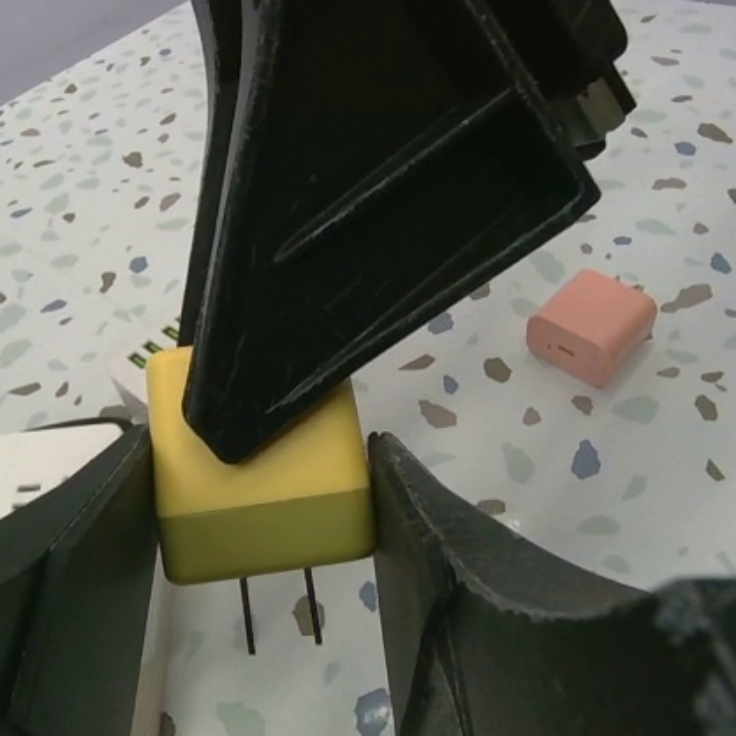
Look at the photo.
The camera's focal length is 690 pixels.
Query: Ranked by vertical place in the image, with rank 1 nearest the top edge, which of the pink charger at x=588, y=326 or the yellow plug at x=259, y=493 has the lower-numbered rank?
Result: The pink charger.
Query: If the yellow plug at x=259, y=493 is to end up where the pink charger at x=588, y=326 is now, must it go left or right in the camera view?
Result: Right.
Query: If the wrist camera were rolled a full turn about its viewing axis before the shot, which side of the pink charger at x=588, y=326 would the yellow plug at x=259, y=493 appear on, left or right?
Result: Left.
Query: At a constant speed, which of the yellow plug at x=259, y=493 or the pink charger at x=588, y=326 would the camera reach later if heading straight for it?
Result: The pink charger.
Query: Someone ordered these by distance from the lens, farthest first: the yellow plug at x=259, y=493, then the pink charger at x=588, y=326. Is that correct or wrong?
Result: Wrong.
